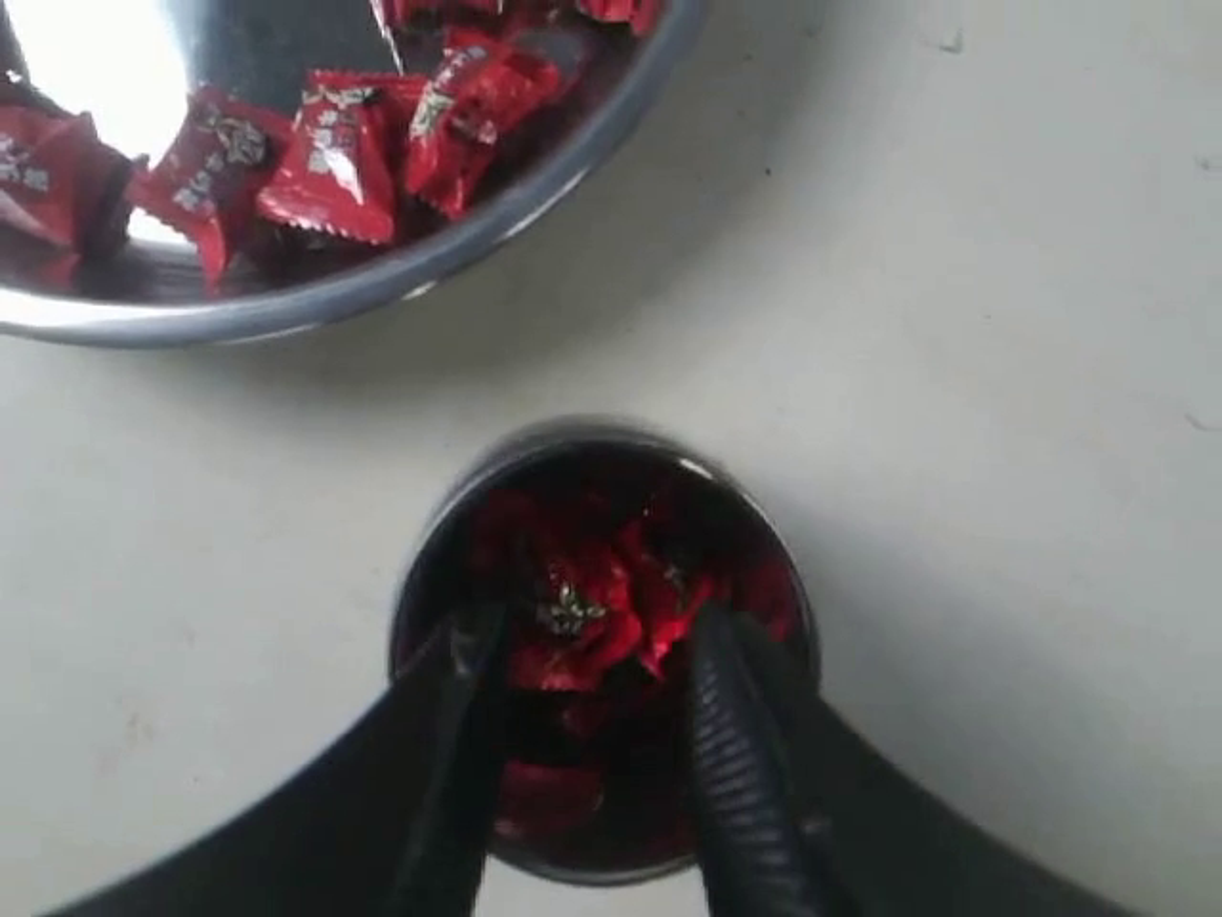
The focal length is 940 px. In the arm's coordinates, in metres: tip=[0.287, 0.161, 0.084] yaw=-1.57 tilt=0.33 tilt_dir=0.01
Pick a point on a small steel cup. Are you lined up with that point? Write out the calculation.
Small steel cup: pixel (575, 446)
Going straight down, the gripper lands at: (601, 587)
Error right in the picture ≈ -0.005 m
Error up in the picture ≈ 0.026 m
Picture right, in the arm's axes = (cos(yaw), sin(yaw)) = (cos(-1.57), sin(-1.57)) = (0.001, -1.000)
Picture up, in the arm's axes = (-sin(yaw), cos(yaw)) = (1.000, 0.001)
Move = error right · picture right + error up · picture up = -0.005 · (0.001, -1.000) + 0.026 · (1.000, 0.001) = (0.026, 0.005) m
Target = tip + move = (0.287, 0.161) + (0.026, 0.005) = (0.313, 0.166) m
Length of the move = √(0.026² + 0.005²) = 0.026 m
Lined up (within 0.02 m)? 0.026 ≥ 0.02, so no
